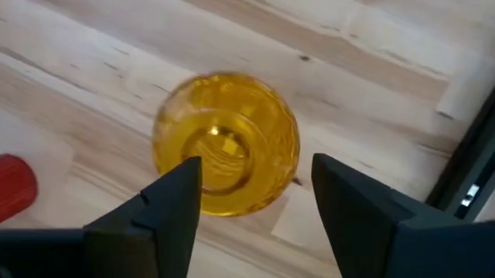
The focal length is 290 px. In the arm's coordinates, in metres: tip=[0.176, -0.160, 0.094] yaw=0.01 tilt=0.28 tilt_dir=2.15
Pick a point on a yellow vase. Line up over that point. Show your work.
Yellow vase: at (226, 122)
Where the gripper would land: (261, 159)
Error right in the picture: about -0.015 m
Error up in the picture: about 0.015 m
Picture right, in the arm's axes = (cos(yaw), sin(yaw)) = (cos(0.01), sin(0.01)) = (1.000, 0.010)
Picture up, in the arm's axes = (-sin(yaw), cos(yaw)) = (-0.010, 1.000)
Move = error right * picture right + error up * picture up = -0.015 * (1.000, 0.010) + 0.015 * (-0.010, 1.000) = (-0.015, 0.015) m
Target = tip + move = (0.176, -0.160) + (-0.015, 0.015) = (0.161, -0.145) m
Length of the move = sqrt((-0.015)^2 + 0.015^2) = 0.021 m
Lined up before the move (within 0.02 m)? 0.021 >= 0.02, so no
